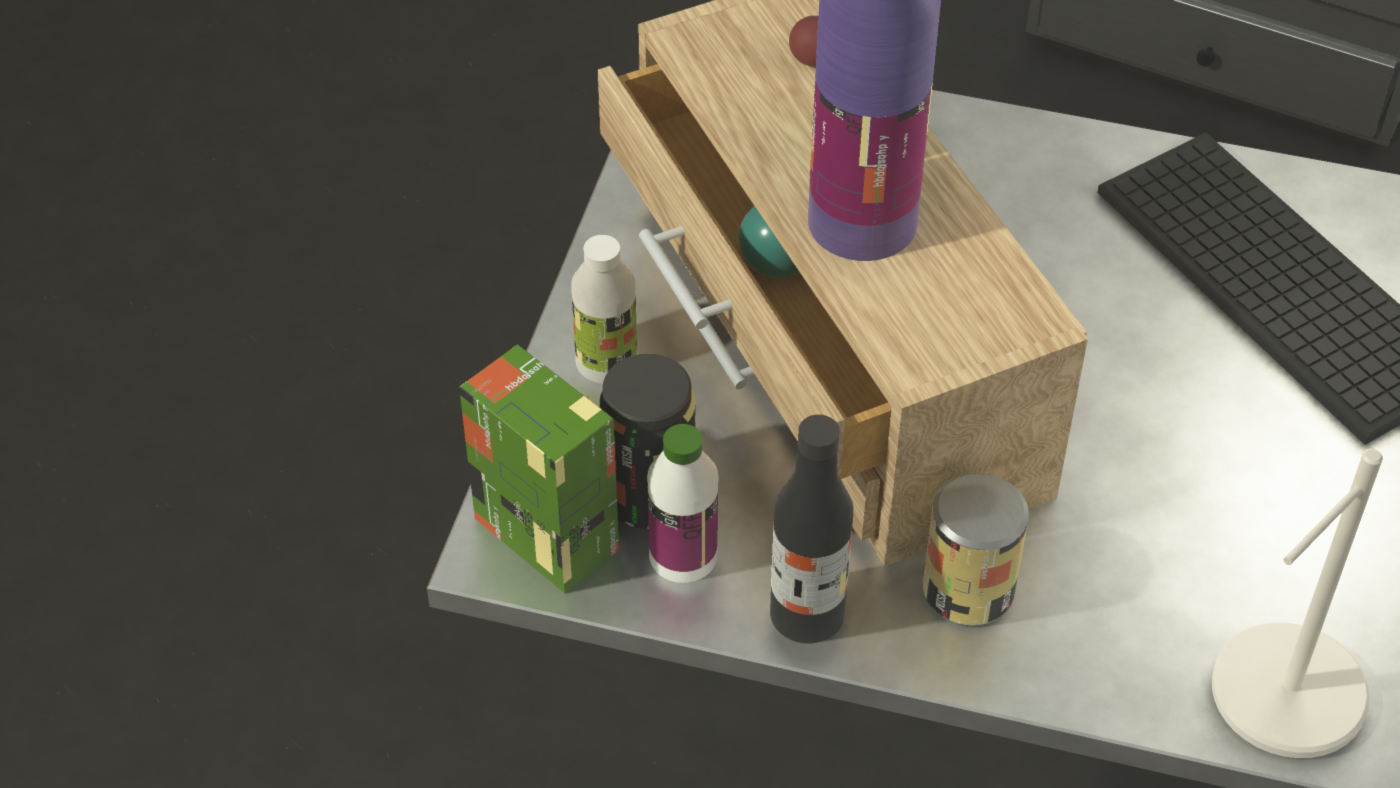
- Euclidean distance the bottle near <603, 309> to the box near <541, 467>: 22 centimetres
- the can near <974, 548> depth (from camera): 180 centimetres
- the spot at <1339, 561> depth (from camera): 169 centimetres
